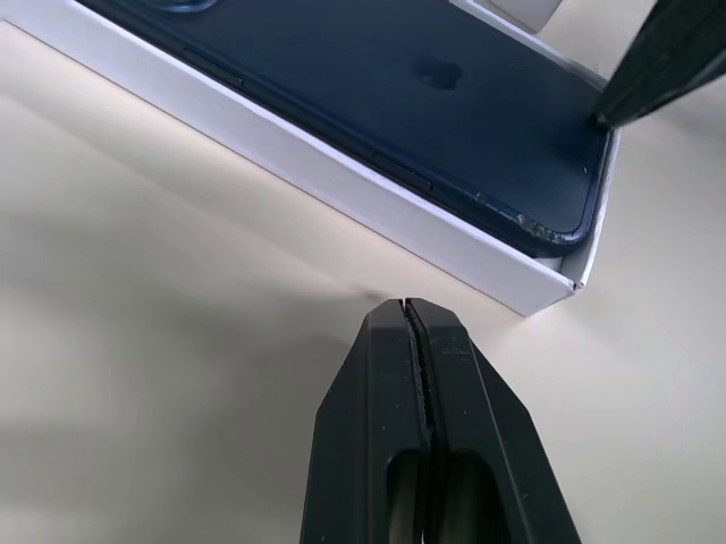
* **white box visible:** yes
